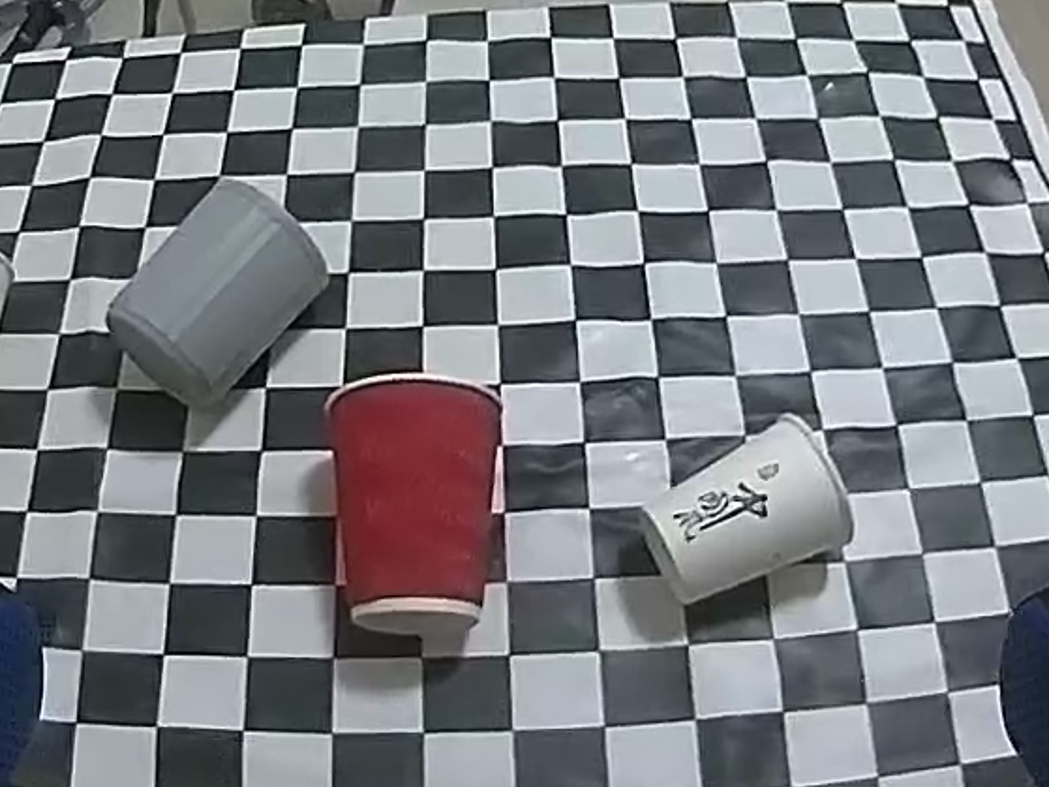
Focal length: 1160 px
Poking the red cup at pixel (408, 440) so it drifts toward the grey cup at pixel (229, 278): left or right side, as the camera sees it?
Right.
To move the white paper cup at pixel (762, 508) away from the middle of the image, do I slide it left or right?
Right.
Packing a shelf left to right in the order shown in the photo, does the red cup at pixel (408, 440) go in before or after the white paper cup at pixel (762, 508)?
Before.
